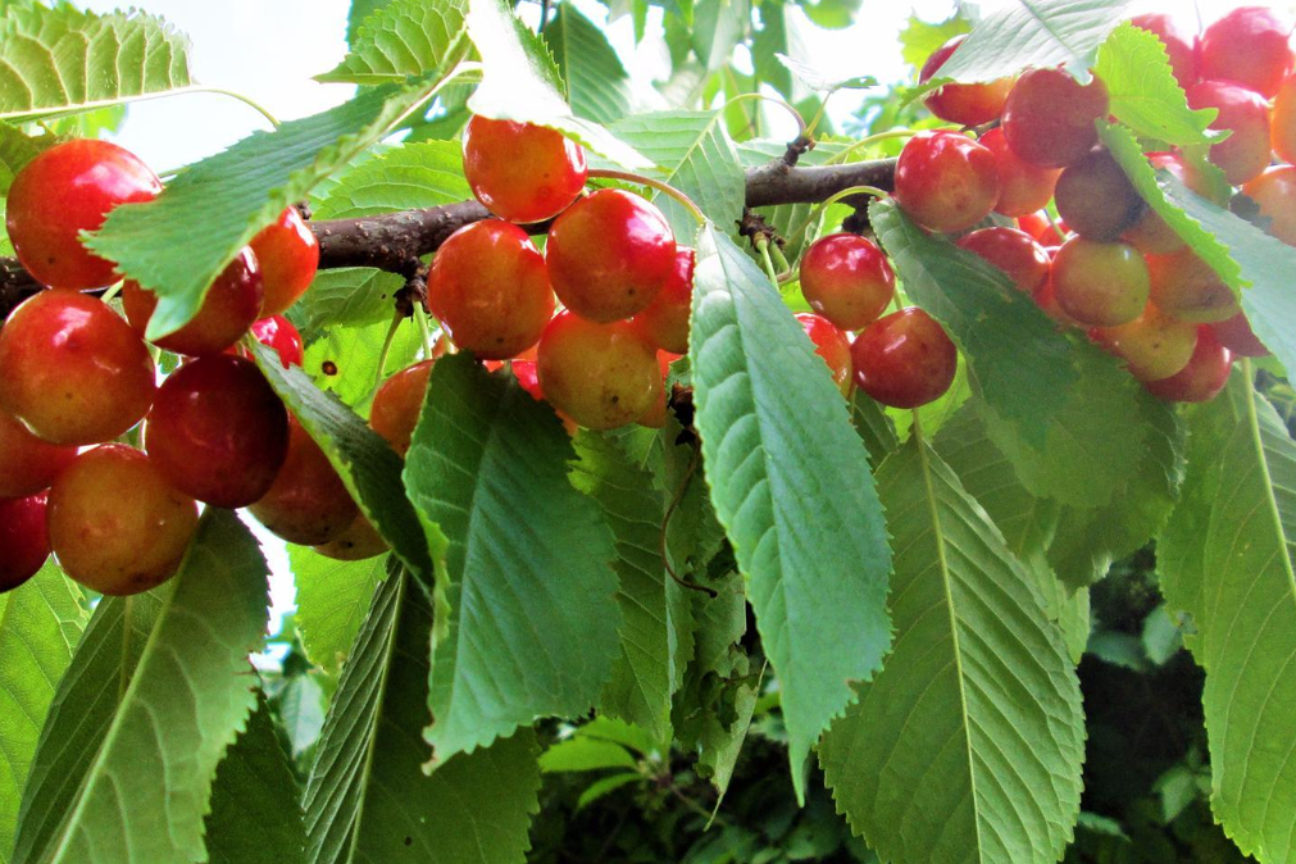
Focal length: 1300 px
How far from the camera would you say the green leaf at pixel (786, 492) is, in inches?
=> Around 6.3 in
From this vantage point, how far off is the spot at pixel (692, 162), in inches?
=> Around 8.9 in
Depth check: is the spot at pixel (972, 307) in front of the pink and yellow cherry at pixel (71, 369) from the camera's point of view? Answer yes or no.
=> No
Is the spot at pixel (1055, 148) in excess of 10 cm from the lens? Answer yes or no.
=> Yes
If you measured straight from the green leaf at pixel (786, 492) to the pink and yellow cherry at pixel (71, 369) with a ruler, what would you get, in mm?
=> Around 90 mm
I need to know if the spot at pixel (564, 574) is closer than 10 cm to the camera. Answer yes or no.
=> No
